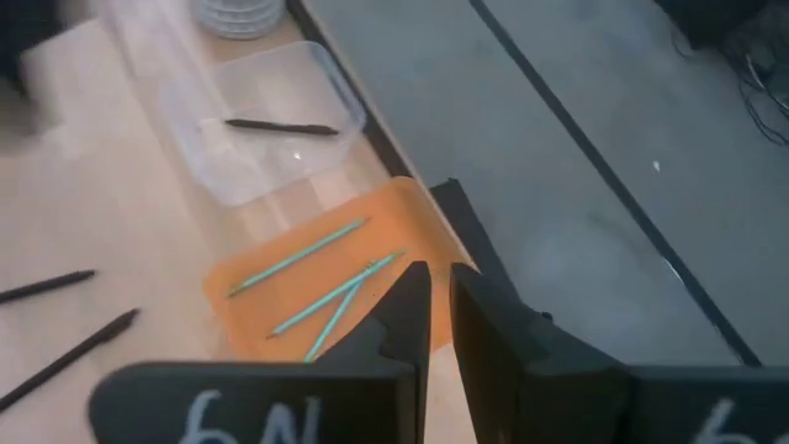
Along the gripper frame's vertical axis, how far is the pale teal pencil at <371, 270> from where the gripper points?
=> The gripper should go 6.6 inches down.
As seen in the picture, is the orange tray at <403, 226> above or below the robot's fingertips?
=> The orange tray at <403, 226> appears above the robot's fingertips in the picture.
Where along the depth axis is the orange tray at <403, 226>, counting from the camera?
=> 19.9 inches.
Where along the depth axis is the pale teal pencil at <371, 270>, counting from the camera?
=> 18.8 inches.
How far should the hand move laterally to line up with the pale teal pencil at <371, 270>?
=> Maybe 1.4 inches to the left.
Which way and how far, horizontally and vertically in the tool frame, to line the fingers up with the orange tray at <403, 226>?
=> Shift 0.1 inches to the right and 5.1 inches down.
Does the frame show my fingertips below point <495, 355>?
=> No.
